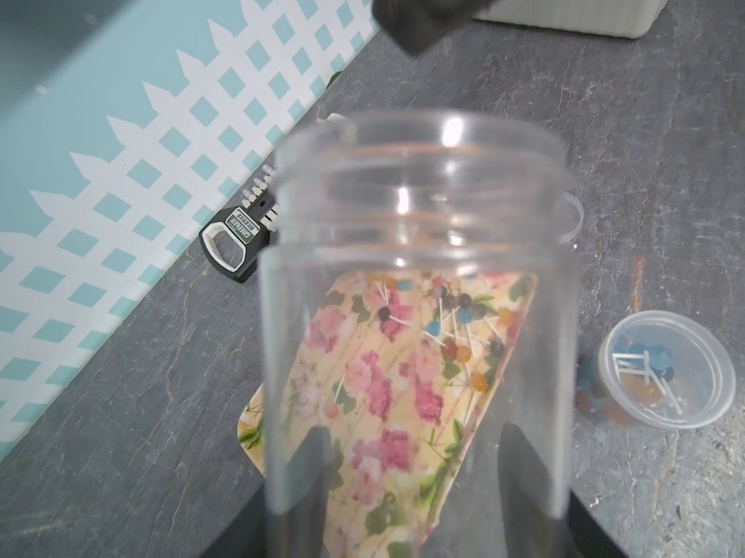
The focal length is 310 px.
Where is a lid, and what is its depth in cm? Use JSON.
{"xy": [666, 367], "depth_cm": 16.4}
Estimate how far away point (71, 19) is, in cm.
34.8
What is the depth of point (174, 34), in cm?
41.6
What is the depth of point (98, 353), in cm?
45.7
